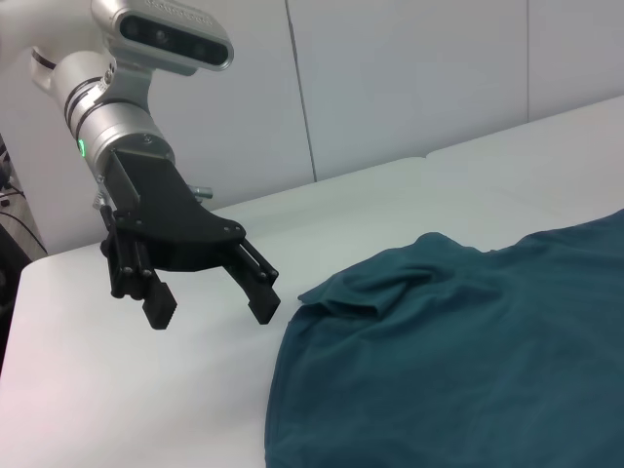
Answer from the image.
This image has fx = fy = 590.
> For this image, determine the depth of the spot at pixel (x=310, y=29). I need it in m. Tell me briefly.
The distance from the camera to the spot at pixel (x=310, y=29) is 0.834 m.
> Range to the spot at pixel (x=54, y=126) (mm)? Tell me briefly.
In camera coordinates, the spot at pixel (x=54, y=126) has a depth of 777 mm.
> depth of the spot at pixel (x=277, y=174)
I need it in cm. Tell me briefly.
The range from the camera to the spot at pixel (x=277, y=174) is 89.9 cm.
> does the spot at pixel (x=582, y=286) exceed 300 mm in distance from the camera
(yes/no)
Yes
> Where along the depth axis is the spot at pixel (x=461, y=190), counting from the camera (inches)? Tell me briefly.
Looking through the camera, the spot at pixel (x=461, y=190) is about 31.1 in away.
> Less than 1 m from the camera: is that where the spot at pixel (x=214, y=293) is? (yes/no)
Yes
